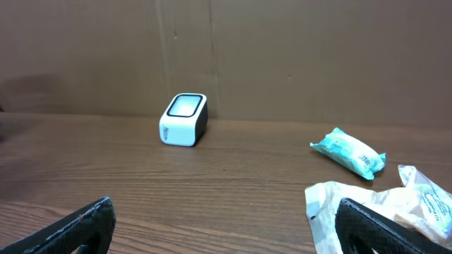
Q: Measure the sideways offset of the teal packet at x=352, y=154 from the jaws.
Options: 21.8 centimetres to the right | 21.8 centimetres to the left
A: 21.8 centimetres to the right
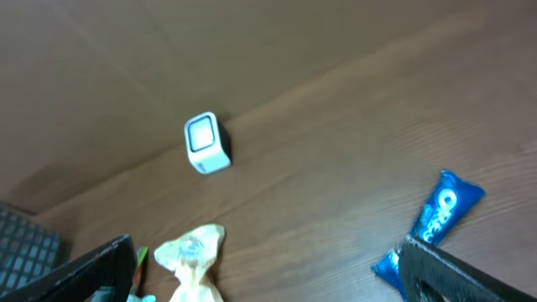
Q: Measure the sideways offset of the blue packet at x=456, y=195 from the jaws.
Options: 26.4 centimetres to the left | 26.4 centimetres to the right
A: 26.4 centimetres to the right
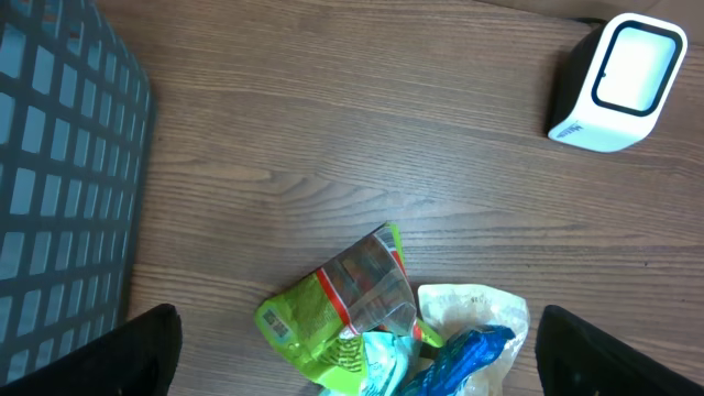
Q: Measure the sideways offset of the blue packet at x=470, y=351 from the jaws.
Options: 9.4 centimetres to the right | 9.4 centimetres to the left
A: 9.4 centimetres to the right
